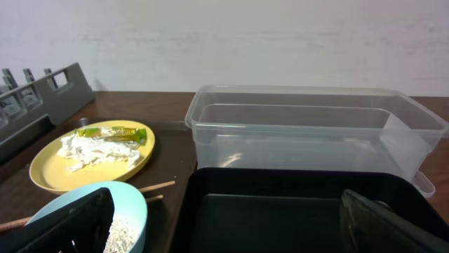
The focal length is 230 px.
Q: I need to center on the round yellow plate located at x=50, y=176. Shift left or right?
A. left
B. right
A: A. left
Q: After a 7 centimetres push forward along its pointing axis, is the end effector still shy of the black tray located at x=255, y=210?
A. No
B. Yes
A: B. Yes
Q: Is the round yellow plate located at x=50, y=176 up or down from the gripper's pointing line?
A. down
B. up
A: A. down
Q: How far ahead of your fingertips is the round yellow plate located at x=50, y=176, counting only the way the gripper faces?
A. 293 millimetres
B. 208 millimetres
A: B. 208 millimetres
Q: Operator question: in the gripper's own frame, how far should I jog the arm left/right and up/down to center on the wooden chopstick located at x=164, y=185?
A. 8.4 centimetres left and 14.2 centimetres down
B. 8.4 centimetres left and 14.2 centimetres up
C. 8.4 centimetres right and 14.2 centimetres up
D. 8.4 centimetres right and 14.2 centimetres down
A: A. 8.4 centimetres left and 14.2 centimetres down
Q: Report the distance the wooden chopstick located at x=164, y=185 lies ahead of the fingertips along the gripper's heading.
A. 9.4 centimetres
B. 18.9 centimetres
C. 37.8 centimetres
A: B. 18.9 centimetres
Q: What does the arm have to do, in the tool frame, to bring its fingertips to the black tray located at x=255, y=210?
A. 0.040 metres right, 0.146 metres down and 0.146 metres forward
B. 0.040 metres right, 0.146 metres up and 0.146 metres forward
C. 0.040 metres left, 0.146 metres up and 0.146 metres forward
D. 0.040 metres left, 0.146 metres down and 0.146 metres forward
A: A. 0.040 metres right, 0.146 metres down and 0.146 metres forward
